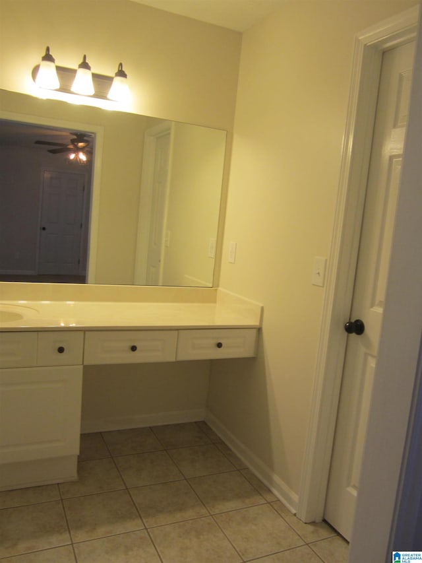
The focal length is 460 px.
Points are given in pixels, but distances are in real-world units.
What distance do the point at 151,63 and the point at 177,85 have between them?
0.18 m

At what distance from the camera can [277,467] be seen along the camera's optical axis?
2330 millimetres

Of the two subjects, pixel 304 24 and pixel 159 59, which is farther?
pixel 159 59

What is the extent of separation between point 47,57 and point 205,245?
4.34 ft

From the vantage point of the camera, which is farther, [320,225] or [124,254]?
[124,254]

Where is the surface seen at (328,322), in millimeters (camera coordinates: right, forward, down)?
(503, 1983, 175)

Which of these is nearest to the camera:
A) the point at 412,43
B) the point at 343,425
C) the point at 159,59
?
the point at 412,43

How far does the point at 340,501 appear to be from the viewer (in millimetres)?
2039

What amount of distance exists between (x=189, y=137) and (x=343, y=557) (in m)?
2.25

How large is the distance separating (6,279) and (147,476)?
49.7 inches

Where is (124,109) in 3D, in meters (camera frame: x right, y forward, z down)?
(-0.48, 2.57, -0.95)

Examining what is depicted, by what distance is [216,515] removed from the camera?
2.12 m

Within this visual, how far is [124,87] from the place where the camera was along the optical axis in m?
2.49

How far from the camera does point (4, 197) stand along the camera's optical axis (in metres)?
2.40

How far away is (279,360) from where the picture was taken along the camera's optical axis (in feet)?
7.69

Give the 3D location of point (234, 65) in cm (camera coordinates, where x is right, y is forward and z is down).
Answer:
(14, 278, -129)

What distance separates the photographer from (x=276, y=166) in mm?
2395

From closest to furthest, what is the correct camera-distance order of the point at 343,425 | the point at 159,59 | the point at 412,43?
the point at 412,43 → the point at 343,425 → the point at 159,59

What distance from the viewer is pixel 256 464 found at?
2.50m

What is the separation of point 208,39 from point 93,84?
29.1 inches

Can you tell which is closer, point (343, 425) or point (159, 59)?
point (343, 425)

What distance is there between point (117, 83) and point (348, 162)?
52.1 inches

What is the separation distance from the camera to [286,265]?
7.52 feet
